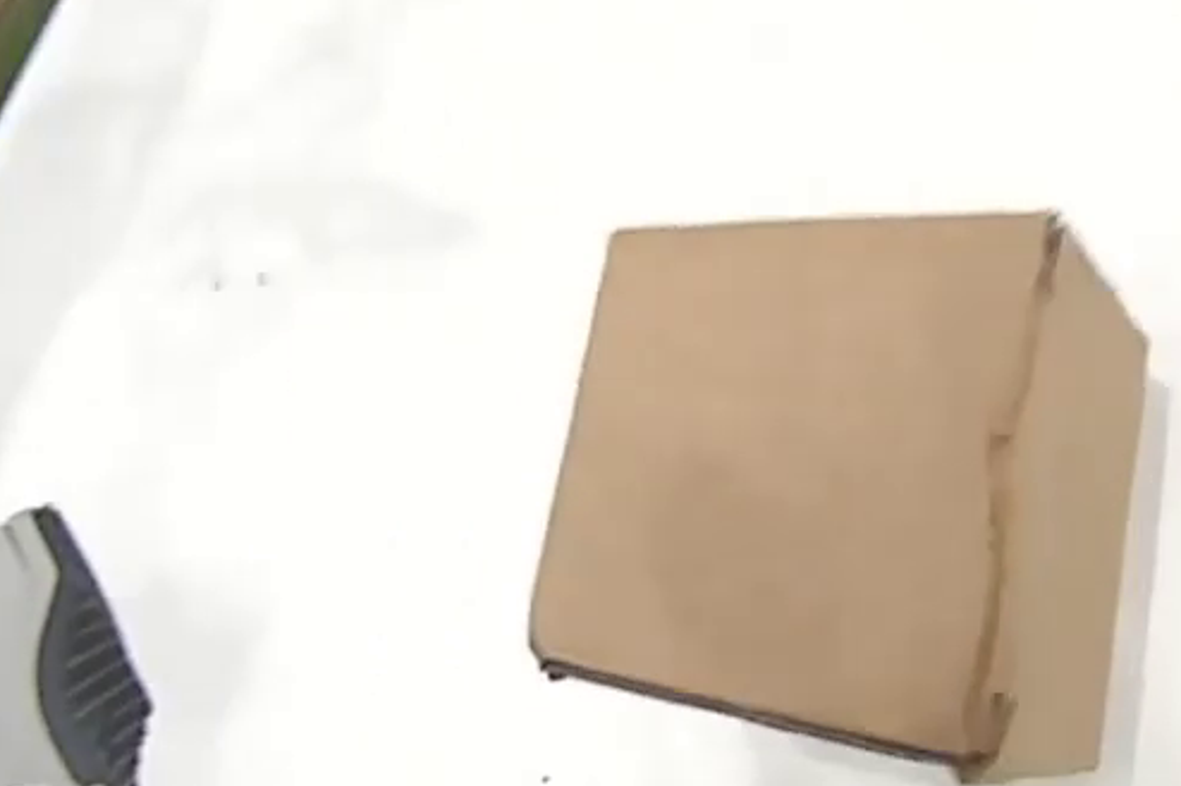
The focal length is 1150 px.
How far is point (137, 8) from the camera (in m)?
0.470
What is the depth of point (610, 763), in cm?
27.9
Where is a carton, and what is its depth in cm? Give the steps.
Position in the image: (794, 464)
Edge pixels: (807, 733), (887, 216)
Size in pixels = sqrt((887 - 807)^2 + (733 - 216)^2) = 523 px
True size: about 8.3 cm
Distance = focal length * true size / size in pixels = 1150 * 8.3 / 523 = 18.3 cm
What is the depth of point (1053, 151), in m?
0.262
